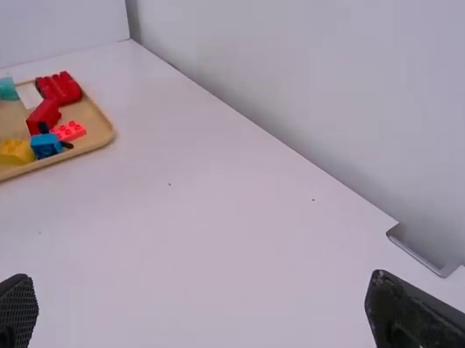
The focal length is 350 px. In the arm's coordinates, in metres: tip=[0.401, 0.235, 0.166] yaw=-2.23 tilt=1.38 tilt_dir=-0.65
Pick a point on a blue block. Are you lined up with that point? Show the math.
Blue block: at (45, 145)
Spot straight below the gripper: below the picture
Offset right in the picture ≈ -0.205 m
Offset up in the picture ≈ 0.319 m
Picture right, in the arm's axes = (cos(yaw), sin(yaw)) = (cos(-2.23), sin(-2.23)) = (-0.612, -0.790)
Picture up, in the arm's axes = (-sin(yaw), cos(yaw)) = (0.790, -0.612)
Move = offset right × picture right + offset up × picture up = -0.205 × (-0.612, -0.790) + 0.319 × (0.790, -0.612) = (0.377, -0.033) m
New position = tip + move = (0.401, 0.235) + (0.377, -0.033) = (0.778, 0.202) m
Distance to move = √(0.377² + (-0.033)²) = 0.378 m
Lined up (within 0.02 m)? 0.378 ≥ 0.02, so no
